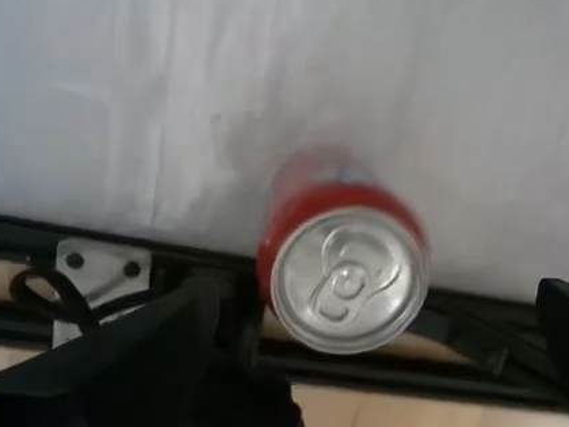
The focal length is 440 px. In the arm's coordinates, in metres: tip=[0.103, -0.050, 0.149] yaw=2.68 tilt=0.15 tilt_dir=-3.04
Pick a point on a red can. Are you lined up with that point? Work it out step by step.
Red can: pixel (343, 277)
Going straight down, the gripper lands at: (345, 238)
Offset right in the picture ≈ -0.002 m
Offset up in the picture ≈ -0.014 m
Picture right, in the arm's axes = (cos(yaw), sin(yaw)) = (cos(2.68), sin(2.68)) = (-0.895, 0.445)
Picture up, in the arm's axes = (-sin(yaw), cos(yaw)) = (-0.445, -0.895)
Move = offset right · picture right + offset up · picture up = -0.002 · (-0.895, 0.445) + (-0.014) · (-0.445, -0.895) = (0.008, 0.012) m
Goal = tip + move = (0.103, -0.050) + (0.008, 0.012) = (0.111, -0.038) m
Distance to move = √(0.008² + 0.012²) = 0.014 m
Lined up (within 0.02 m)? 0.014 < 0.02, so yes
